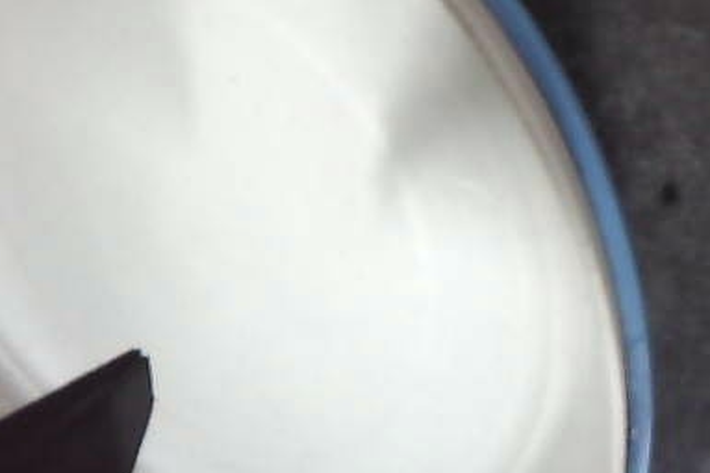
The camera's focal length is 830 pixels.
hand move to the white plate at (193, 106) = left: 2.1 inches, up: 0.9 inches, forward: 2.3 inches
